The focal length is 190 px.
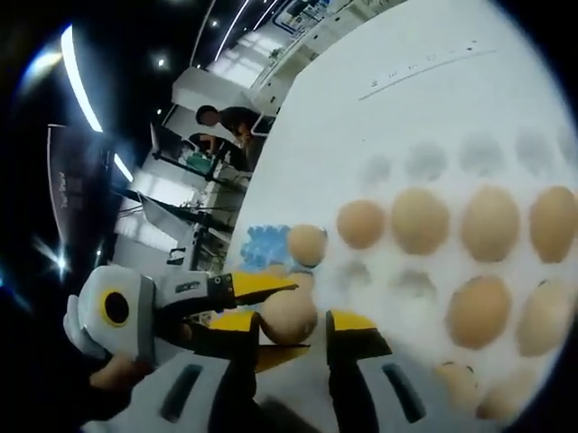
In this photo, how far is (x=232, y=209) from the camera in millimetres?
2095

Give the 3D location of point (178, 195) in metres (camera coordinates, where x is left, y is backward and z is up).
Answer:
(2.535, -3.649, 0.615)

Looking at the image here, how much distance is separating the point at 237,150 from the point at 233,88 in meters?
2.751

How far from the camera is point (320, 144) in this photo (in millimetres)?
333

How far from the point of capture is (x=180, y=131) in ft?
11.768

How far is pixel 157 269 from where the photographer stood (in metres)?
3.308

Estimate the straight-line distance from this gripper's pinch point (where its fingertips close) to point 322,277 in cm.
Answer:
5.1

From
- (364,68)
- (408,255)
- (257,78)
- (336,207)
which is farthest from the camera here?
(257,78)

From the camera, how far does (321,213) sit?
262mm

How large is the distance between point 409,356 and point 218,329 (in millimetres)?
117

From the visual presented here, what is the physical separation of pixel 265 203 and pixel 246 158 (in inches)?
69.67

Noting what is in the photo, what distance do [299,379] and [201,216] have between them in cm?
66.8

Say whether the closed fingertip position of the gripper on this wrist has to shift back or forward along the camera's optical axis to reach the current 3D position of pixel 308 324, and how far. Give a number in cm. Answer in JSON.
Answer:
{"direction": "back", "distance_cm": 1.8}

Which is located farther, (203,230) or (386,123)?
(203,230)

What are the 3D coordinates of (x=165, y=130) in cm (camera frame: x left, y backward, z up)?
(110.9, -124.4, 81.1)

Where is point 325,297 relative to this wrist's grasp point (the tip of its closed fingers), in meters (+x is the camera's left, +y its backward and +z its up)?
(-0.019, -0.036, -0.013)

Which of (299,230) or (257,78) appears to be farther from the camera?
(257,78)

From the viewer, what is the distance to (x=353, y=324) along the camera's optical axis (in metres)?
0.083

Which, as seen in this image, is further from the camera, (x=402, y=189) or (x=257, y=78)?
(x=257, y=78)

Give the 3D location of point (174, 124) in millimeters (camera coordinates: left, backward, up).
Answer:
(2854, -3497, 2401)

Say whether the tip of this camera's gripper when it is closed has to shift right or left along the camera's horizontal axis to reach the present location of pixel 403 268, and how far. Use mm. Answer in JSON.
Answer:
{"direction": "right", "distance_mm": 66}

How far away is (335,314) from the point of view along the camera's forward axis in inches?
4.10

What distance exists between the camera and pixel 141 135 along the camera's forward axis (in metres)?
3.021

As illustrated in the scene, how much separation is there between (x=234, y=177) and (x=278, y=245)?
215.5 centimetres

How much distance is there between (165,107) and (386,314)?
5.164 meters

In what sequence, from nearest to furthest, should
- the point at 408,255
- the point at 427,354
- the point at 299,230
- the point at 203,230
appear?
the point at 427,354 → the point at 408,255 → the point at 299,230 → the point at 203,230

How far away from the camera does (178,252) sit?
2.207m
